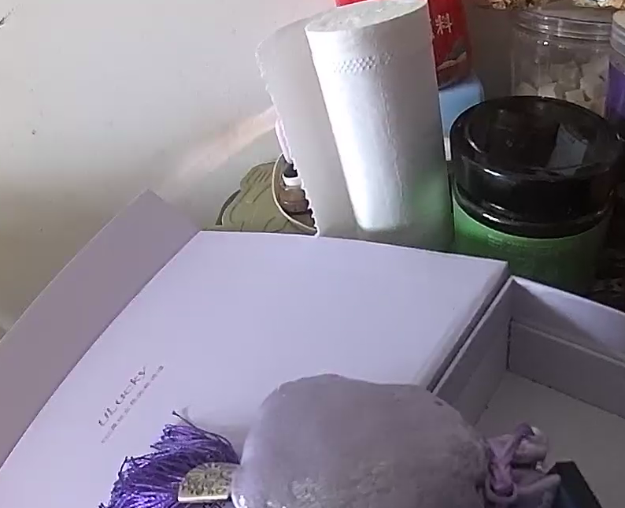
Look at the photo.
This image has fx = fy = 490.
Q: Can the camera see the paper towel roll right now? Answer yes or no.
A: Yes.
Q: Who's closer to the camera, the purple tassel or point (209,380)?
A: The purple tassel.
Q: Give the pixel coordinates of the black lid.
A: (532,183)
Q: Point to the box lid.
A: (241,332)
